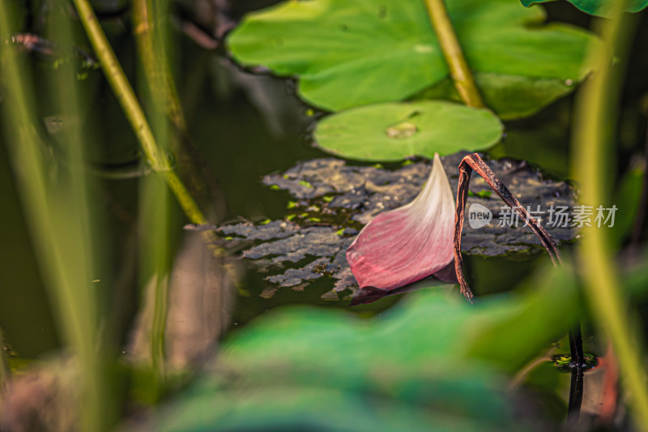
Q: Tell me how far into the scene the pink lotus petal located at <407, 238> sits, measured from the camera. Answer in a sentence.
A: Judging by eye, the pink lotus petal located at <407, 238> is 0.518 m from the camera.
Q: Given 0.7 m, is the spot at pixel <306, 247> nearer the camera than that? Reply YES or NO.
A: YES
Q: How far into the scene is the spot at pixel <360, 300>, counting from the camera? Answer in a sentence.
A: The spot at pixel <360, 300> is at a depth of 0.527 m.
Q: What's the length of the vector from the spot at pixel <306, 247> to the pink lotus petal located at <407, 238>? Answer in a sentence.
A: The actual distance between the spot at pixel <306, 247> and the pink lotus petal located at <407, 238> is close to 0.096 m.
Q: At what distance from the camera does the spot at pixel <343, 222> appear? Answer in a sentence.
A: The scene depth at the spot at pixel <343, 222> is 0.605 m.
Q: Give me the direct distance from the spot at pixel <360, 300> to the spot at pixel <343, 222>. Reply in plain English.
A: Straight-line distance, the spot at pixel <360, 300> to the spot at pixel <343, 222>: 0.096 m.
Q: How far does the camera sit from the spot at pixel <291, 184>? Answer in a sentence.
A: The spot at pixel <291, 184> is at a depth of 0.655 m.
